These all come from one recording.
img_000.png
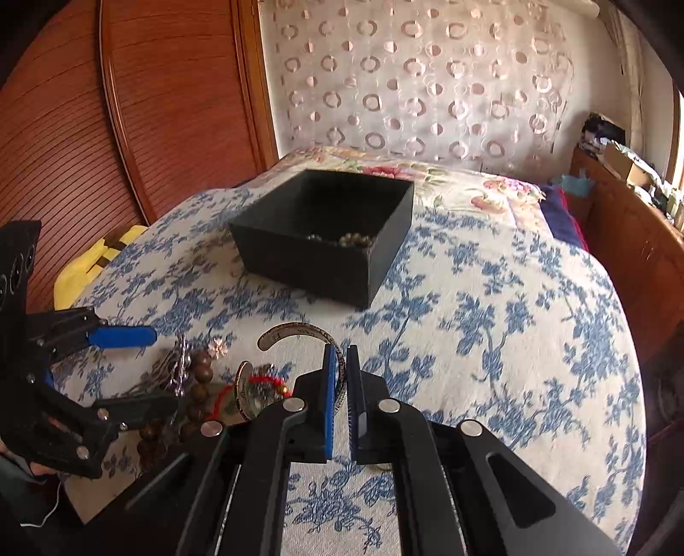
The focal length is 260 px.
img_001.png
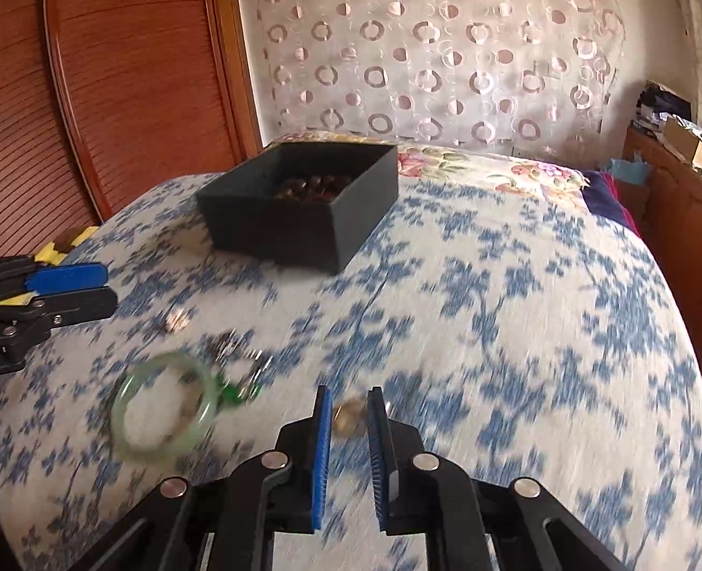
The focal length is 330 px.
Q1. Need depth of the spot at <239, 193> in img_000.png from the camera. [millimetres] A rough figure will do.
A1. 394 millimetres or so.

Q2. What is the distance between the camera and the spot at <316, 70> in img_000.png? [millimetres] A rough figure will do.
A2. It's about 1528 millimetres away.

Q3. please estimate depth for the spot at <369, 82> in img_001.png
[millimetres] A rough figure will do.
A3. Close to 1791 millimetres.

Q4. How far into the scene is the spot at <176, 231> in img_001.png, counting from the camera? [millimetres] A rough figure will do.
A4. The spot at <176, 231> in img_001.png sits about 318 millimetres away.

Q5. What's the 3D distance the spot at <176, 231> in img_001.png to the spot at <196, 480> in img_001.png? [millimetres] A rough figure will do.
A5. roughly 272 millimetres

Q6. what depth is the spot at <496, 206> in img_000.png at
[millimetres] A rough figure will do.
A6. Close to 874 millimetres.

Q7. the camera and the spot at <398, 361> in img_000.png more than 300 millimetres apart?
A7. no

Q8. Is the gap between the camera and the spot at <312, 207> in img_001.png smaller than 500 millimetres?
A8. yes

